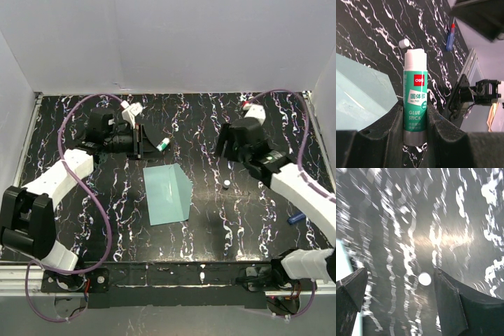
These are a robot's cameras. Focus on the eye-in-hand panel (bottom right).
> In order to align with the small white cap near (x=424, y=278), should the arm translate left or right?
right
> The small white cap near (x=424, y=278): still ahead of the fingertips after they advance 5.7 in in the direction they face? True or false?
False
